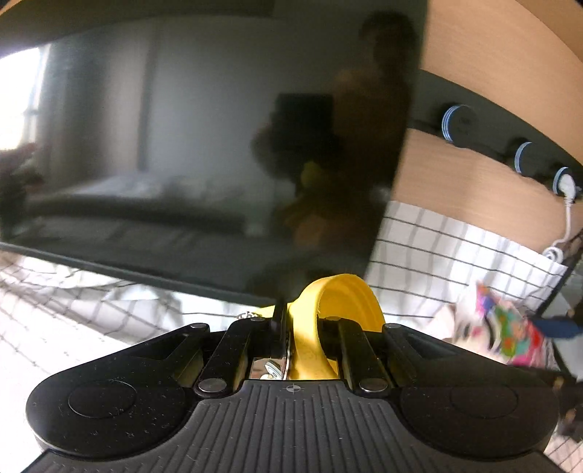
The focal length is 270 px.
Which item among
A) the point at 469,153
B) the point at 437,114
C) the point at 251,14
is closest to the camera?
the point at 251,14

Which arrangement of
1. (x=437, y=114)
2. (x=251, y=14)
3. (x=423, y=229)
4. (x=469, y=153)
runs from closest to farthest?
1. (x=251, y=14)
2. (x=437, y=114)
3. (x=469, y=153)
4. (x=423, y=229)

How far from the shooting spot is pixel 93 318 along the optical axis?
0.301 meters

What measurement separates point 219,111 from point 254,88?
0.036 m

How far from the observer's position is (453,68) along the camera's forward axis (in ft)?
0.879

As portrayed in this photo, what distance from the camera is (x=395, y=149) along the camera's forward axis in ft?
0.744

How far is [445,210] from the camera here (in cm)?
39.7

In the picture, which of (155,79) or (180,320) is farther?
(180,320)

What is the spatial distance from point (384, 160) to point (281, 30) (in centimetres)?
14.9

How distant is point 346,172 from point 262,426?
0.731ft

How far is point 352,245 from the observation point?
0.274 meters

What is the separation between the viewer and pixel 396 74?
0.631 ft

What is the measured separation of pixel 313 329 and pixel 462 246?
0.433m

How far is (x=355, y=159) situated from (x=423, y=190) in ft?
0.684

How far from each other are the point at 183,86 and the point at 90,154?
0.131 metres

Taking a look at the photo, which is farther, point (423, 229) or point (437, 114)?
point (423, 229)

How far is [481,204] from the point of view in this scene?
384mm

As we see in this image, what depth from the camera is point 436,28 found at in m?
0.240

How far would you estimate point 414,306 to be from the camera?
0.415 meters

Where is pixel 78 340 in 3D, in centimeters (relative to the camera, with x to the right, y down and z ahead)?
(-28.6, 13.4, 25.7)

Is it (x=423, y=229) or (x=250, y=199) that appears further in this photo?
(x=423, y=229)

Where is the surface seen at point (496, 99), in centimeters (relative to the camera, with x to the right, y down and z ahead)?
(30.3, -20.9, 27.8)

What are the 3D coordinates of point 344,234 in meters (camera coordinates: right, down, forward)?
(0.050, -0.006, 0.268)
